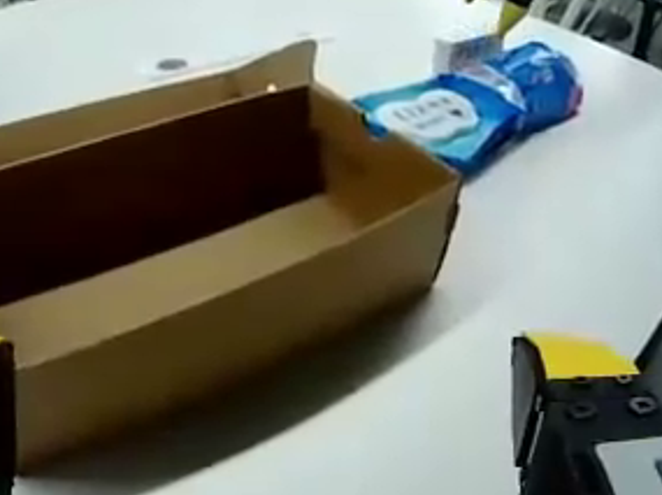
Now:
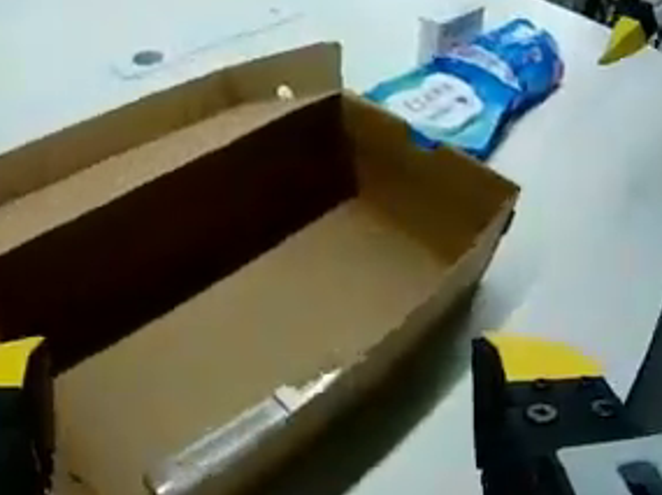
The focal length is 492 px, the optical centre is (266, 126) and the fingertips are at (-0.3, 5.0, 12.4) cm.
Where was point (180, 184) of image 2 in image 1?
[148, 151]
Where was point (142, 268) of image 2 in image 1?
[103, 221]
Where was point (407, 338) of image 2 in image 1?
[324, 308]
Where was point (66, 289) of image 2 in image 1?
[32, 230]
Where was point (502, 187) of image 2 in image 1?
[439, 174]
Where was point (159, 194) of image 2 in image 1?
[126, 156]
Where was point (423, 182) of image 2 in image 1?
[373, 171]
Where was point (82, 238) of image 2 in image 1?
[47, 184]
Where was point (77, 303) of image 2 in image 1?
[42, 244]
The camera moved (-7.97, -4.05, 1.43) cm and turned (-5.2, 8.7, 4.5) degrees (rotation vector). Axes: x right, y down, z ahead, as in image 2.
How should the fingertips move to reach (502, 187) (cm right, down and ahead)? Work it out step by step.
In image 1: (439, 174)
Lens distortion: too large to triangulate
Depth by eye ≈ 27.1 cm
Right of the camera ≈ 14.3 cm
Down from the camera ≈ 3.7 cm
From the fingertips = (right, down, depth) - fingertips = (14.3, 3.7, 27.1) - (-0.3, 5.0, 12.4) = (14.6, -1.3, 14.7) cm
Between the fingers? no
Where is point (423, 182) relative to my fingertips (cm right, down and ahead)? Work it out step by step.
In image 1: (373, 171)
Lens distortion: small
With the camera's turn undone = (373, 171) rotated by (5.2, -8.7, -4.5) degrees = (298, 120)
Parallax in x = 298 - 423 = -125 px
Pixels from centre = 298 - 266 = 32 px
Depth = (focal length * move right - pixels from centre * move ahead) / parallax = (492 * (-7.97) - 32 * 1.43) / (-125) = (-3921.24 - 45.76) / (-125) = -3967 / (-125) = 31.7 cm
Right of the camera ≈ 10.6 cm
Down from the camera ≈ 3.8 cm
From the fingertips = (right, down, depth) - fingertips = (10.6, 3.8, 31.7) - (-0.3, 5.0, 12.4) = (10.9, -1.2, 19.3) cm
Between the fingers? no
